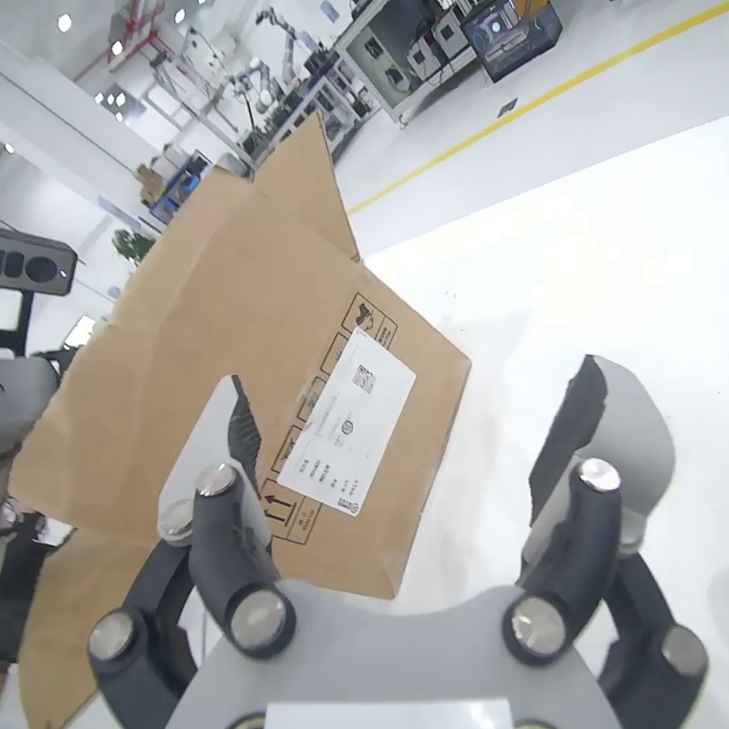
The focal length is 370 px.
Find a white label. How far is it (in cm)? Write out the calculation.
Location: (337, 453)
Endpoints: (315, 499), (389, 352)
Size in pixels = √((389 - 315)² + (499 - 352)²) = 165 px
True size ≈ 12.9 cm
Distance from the camera = focal length × true size / size in pixels = 370 × 12.9 / 165 = 28.9 cm
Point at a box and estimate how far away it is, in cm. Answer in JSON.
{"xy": [254, 283], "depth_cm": 24.5}
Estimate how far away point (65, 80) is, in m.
5.169
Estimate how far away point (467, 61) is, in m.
2.812
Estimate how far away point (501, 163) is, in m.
1.889
